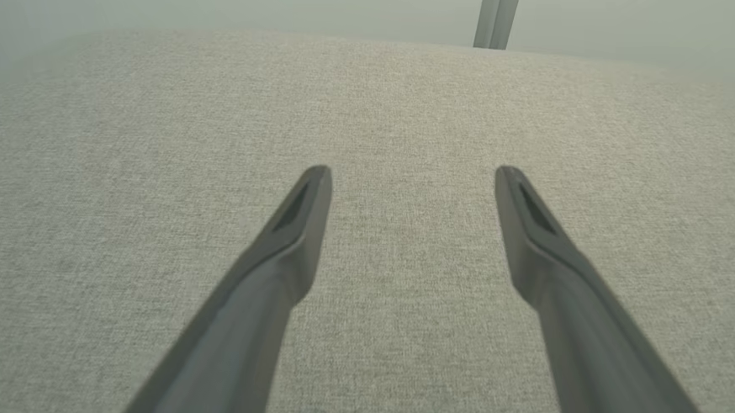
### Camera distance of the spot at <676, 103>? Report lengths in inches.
I'd estimate 13.9 in.

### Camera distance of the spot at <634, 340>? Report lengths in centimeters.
Somewhere near 6.1 cm.

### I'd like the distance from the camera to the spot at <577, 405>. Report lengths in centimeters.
About 6.2 cm from the camera.

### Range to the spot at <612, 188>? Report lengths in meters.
Around 0.255 m.

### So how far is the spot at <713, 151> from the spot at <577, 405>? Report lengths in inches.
Estimated: 13.4 in.

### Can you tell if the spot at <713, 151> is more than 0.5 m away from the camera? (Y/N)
N.

